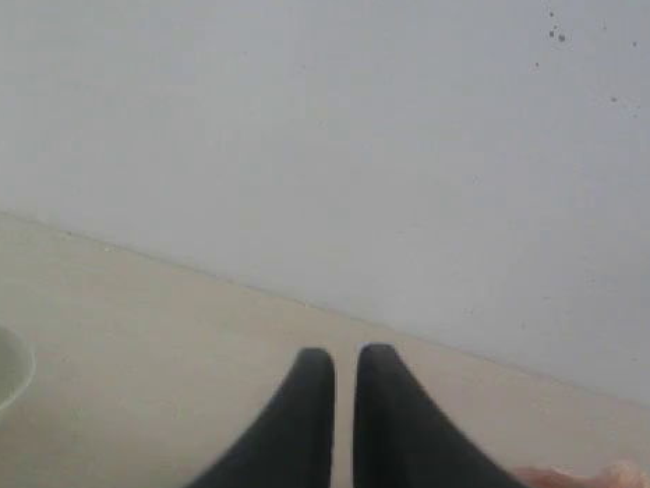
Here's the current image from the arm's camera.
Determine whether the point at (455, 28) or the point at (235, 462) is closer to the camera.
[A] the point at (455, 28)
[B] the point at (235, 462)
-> [B]
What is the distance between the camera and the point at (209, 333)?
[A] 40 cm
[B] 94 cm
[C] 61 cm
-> [C]
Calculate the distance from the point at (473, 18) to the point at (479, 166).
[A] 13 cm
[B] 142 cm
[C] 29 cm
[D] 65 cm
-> [A]
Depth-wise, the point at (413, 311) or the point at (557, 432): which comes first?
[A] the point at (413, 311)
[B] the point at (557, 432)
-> [B]
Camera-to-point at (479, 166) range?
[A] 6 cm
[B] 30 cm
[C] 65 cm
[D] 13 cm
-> [C]
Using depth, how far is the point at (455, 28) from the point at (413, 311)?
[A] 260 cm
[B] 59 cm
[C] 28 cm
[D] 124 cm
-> [C]
